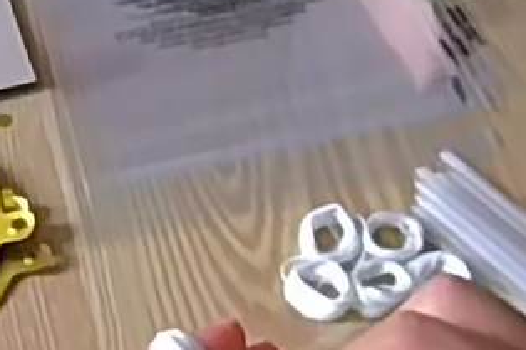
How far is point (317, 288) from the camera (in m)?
0.48
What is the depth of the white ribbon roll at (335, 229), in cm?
50.0
